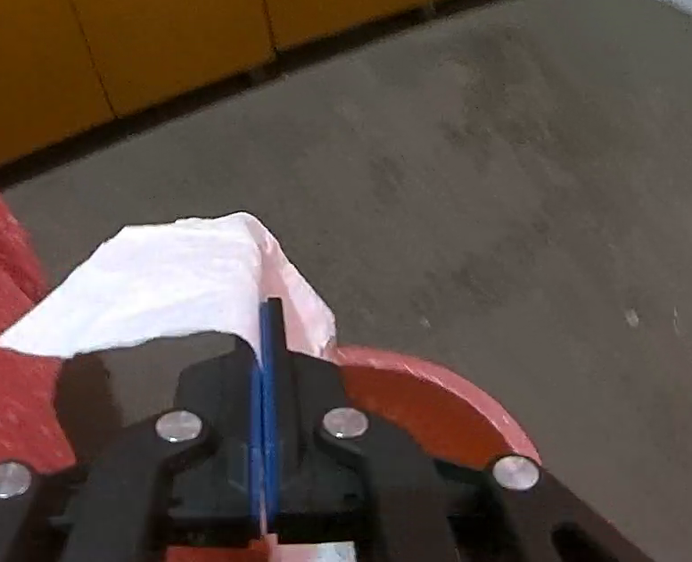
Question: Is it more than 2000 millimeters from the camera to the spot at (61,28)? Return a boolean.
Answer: false

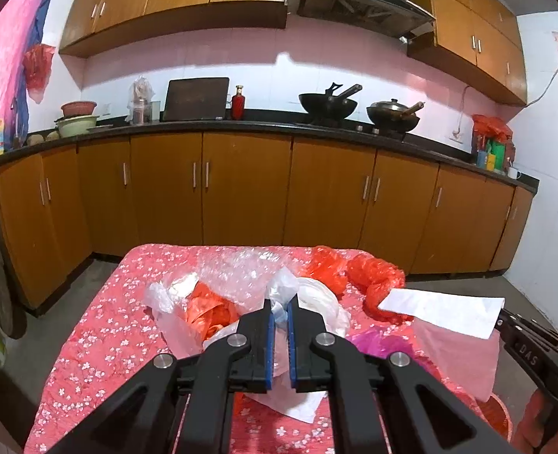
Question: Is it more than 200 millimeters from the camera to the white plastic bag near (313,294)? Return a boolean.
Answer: false

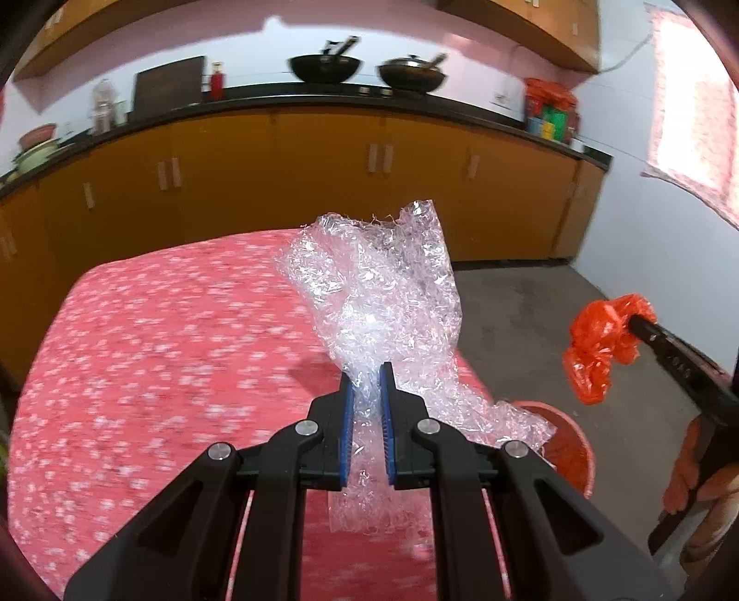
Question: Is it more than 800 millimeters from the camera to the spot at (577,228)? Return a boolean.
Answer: true

